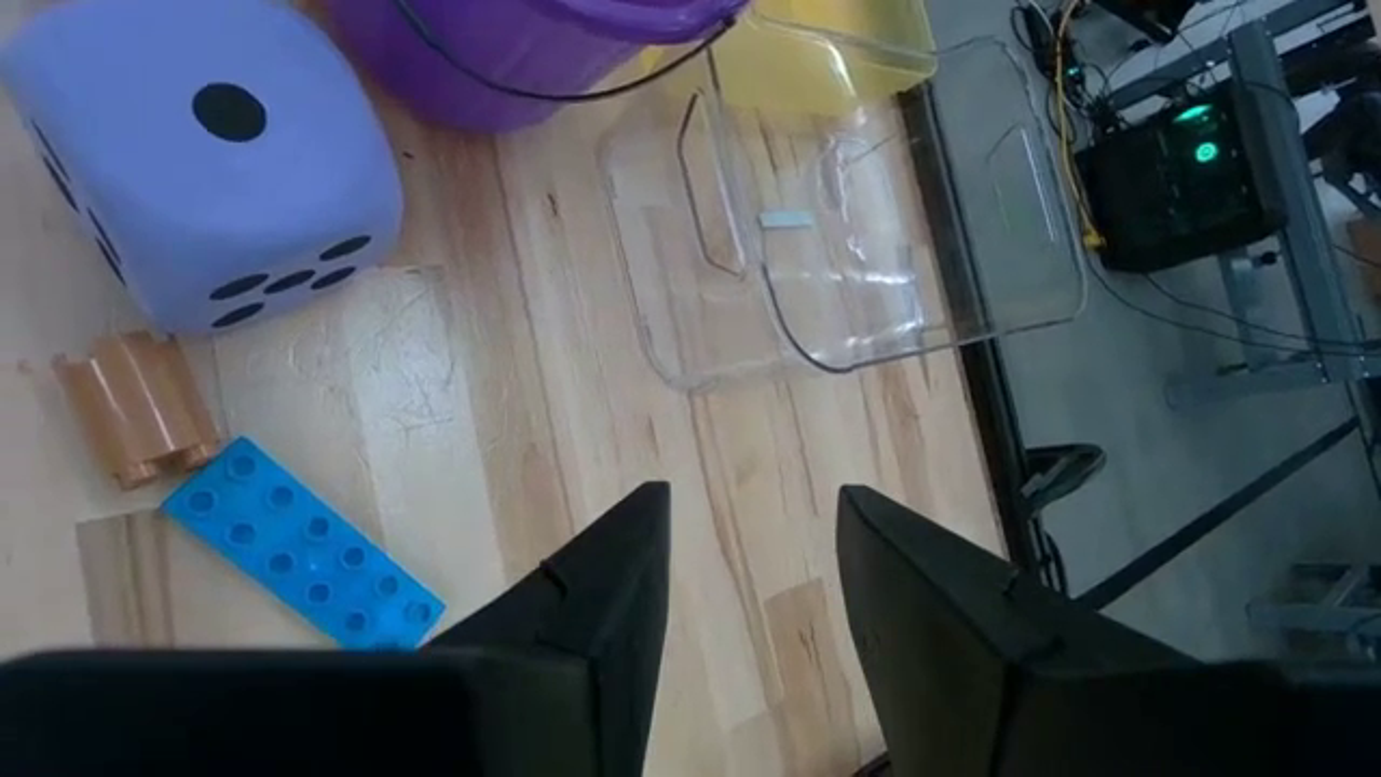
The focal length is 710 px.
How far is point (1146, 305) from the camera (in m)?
2.763
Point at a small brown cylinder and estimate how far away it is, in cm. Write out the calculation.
Pixel: (132, 406)
Edge pixels: (108, 338), (170, 473)
Apparent span = sqrt((170 - 108)**2 + (473 - 338)**2) = 149 px
Physical span ~ 4.5 cm
Depth = focal length * physical span / apparent span = 710 * 4.5 / 149 = 21.4 cm
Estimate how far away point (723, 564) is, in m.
0.359
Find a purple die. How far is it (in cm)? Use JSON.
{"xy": [206, 150], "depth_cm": 18.7}
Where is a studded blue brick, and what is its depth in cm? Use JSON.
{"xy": [303, 538], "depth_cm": 24.5}
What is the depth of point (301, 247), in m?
0.206
